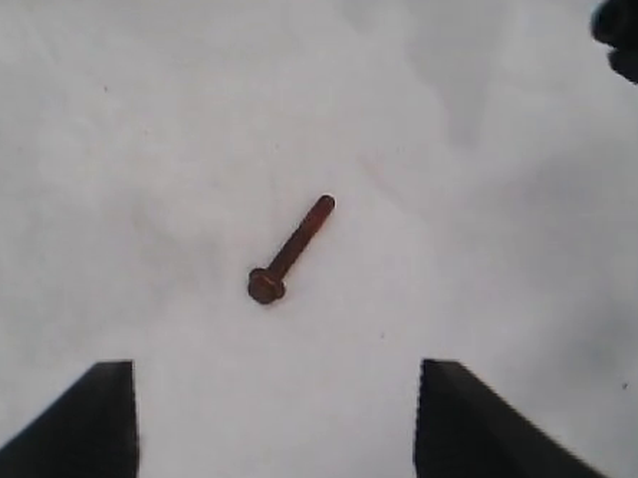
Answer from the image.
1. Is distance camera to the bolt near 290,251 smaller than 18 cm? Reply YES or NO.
NO
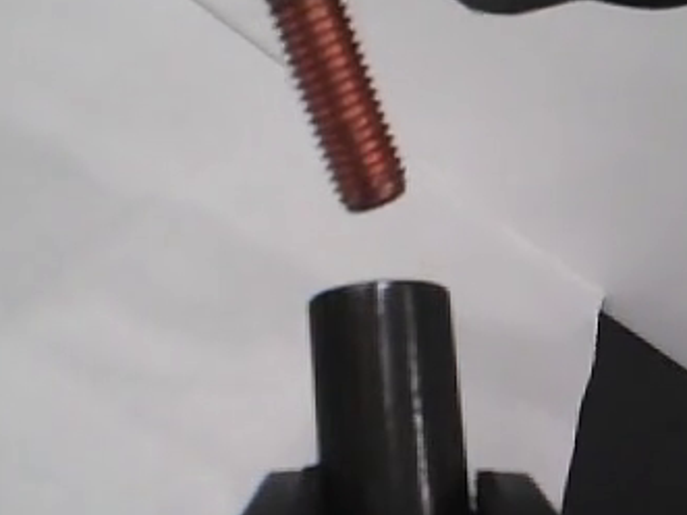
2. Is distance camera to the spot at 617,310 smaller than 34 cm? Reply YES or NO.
NO
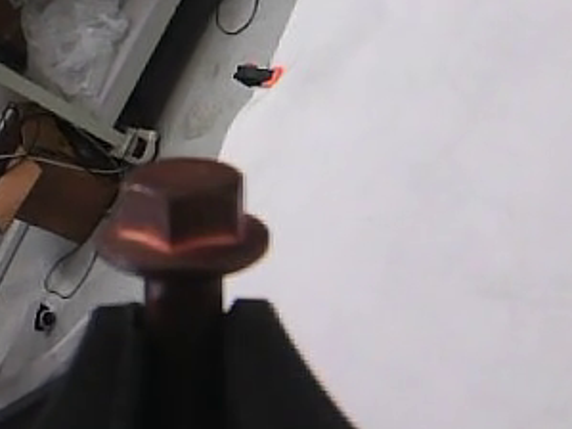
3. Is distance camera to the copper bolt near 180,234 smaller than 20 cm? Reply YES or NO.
YES
